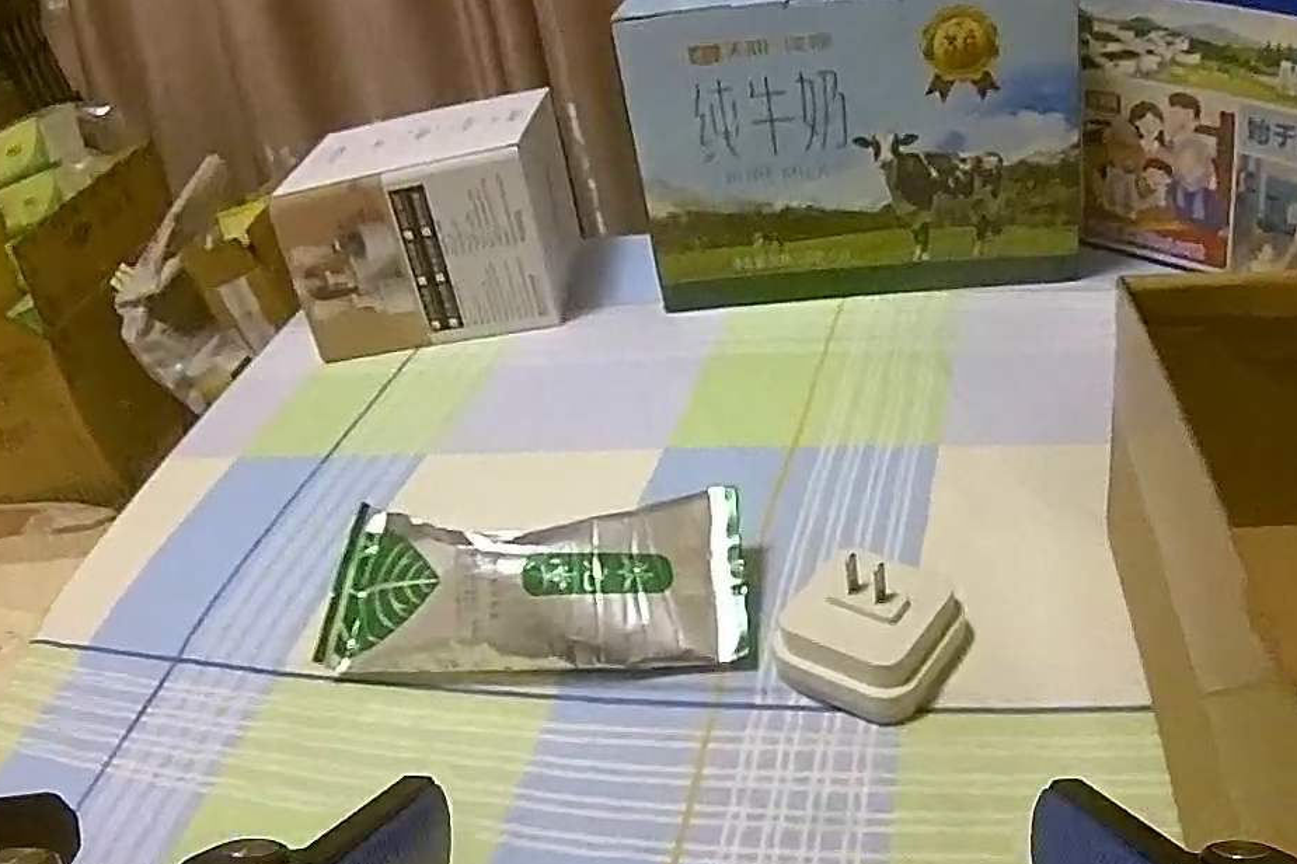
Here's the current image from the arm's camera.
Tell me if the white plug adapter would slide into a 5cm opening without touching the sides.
no
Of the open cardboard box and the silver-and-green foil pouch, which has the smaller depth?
open cardboard box
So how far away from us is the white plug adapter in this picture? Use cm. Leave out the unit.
39.4
